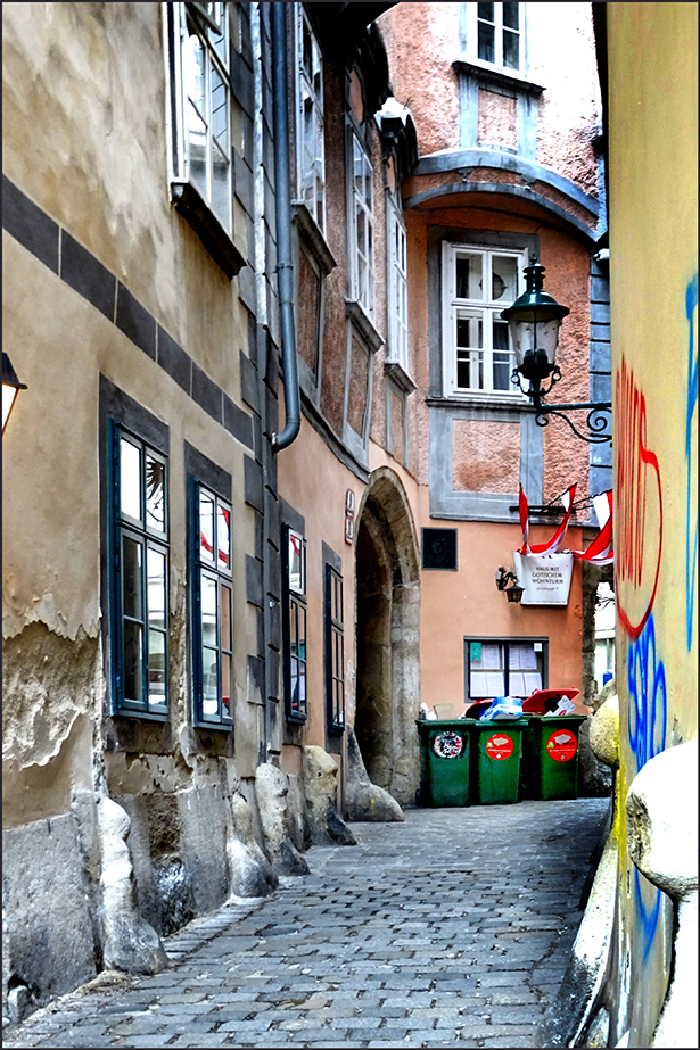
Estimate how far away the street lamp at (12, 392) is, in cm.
427.0
